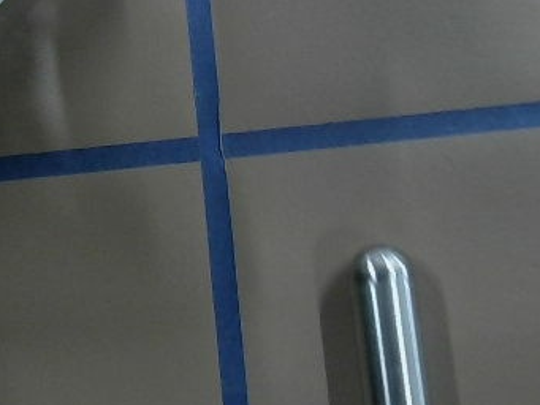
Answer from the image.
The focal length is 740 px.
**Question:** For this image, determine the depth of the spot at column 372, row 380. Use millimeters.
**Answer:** ~271 mm

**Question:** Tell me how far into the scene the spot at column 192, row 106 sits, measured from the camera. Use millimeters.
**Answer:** ~288 mm

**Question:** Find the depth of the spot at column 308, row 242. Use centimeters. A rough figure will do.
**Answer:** ~28 cm

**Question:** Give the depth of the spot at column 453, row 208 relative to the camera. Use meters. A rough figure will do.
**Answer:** ~0.28 m

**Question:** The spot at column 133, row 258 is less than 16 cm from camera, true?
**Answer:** no

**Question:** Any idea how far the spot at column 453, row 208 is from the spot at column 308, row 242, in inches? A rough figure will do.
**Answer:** ~2 in

